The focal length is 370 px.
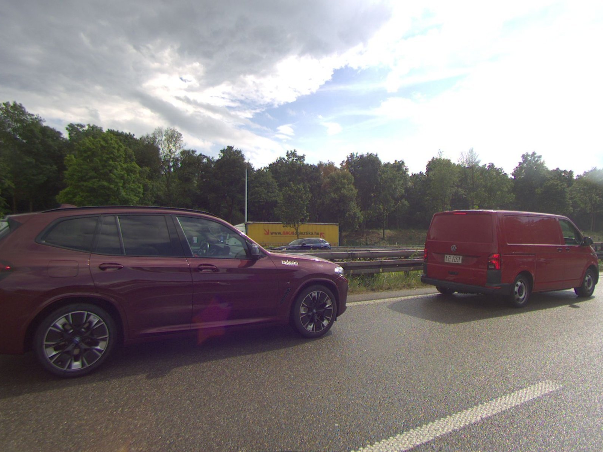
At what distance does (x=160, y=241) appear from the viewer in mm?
4294

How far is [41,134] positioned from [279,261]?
6577 cm

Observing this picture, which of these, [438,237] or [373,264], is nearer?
[438,237]

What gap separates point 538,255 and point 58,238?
8611mm

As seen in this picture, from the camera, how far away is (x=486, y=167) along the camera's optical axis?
248 feet

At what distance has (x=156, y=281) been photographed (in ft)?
12.9

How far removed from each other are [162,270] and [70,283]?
0.86m

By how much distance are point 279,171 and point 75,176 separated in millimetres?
40776

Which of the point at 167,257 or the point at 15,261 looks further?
the point at 167,257

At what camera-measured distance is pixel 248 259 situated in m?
4.58

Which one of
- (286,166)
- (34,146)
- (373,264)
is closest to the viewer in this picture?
(373,264)

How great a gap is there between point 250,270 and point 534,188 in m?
92.5

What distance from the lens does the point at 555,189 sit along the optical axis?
260 feet

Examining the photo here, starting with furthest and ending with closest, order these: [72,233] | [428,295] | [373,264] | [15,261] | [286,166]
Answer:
[286,166], [373,264], [428,295], [72,233], [15,261]

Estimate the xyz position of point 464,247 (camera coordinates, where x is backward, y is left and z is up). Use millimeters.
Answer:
(-7623, -3286, -420)

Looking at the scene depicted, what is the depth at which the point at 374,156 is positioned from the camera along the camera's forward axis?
71410 mm

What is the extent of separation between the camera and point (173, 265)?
4.01 meters

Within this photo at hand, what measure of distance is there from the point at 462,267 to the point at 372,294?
2371mm

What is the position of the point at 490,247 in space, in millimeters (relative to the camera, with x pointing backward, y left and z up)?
(-7276, -3632, -394)

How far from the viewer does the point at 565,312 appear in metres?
7.08

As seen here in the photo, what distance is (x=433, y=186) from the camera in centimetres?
7440

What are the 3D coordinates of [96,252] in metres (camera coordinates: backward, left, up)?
(-3.70, 2.08, -0.25)

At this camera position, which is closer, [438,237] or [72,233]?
[72,233]
